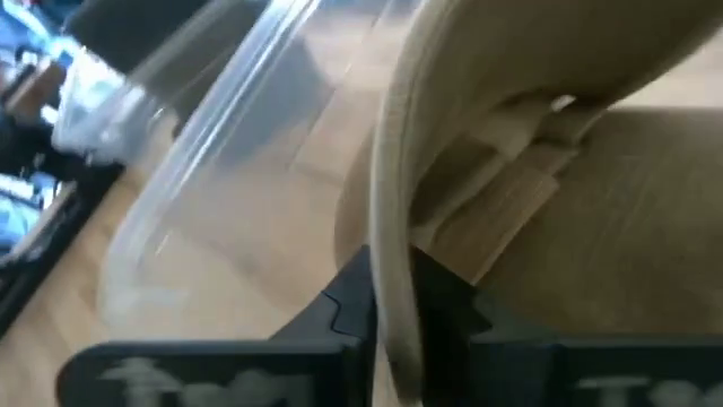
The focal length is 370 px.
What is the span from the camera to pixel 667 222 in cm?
20.6

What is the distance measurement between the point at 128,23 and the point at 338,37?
0.23 meters

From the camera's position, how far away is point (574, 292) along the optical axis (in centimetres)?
20.8

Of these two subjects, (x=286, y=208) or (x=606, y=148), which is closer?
(x=606, y=148)

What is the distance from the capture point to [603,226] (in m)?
0.22

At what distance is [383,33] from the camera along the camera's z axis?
1.364 ft

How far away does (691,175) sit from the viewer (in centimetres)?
21.1

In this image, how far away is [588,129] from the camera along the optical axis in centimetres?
23.8

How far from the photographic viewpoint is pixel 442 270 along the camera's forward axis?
8.6cm

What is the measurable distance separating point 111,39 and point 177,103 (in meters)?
0.08

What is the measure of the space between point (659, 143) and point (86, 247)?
659mm

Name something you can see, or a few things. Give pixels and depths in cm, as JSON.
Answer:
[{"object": "tan hat", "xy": [542, 182], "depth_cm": 23.1}]

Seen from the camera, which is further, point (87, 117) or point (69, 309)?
point (69, 309)

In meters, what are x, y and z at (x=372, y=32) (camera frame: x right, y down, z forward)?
(0.014, -0.201, 0.427)

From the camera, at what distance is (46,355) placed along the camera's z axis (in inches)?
17.57

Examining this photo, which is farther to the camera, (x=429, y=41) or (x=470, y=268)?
(x=470, y=268)

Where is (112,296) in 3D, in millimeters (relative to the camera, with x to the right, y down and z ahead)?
(-298, 111, 437)

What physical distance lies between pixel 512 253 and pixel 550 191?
47 mm
